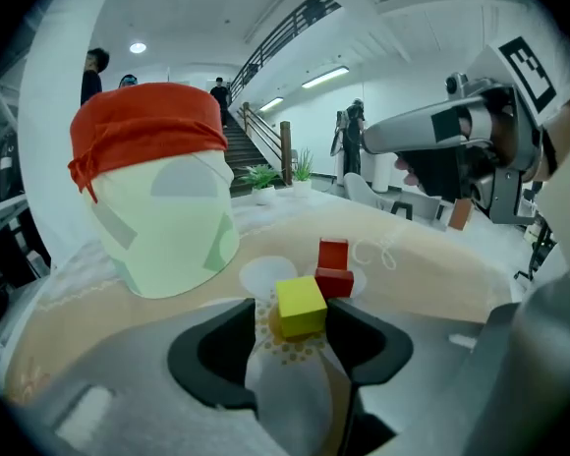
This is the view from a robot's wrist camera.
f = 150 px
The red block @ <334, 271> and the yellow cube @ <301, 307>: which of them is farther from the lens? the red block
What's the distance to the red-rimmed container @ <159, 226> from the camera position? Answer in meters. ~0.102 m
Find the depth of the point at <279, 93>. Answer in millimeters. ~3340 mm
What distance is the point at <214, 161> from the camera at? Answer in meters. ~0.133 m
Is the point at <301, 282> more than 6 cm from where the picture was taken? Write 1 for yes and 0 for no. 1
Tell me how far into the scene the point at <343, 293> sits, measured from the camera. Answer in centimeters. ~10.6 cm
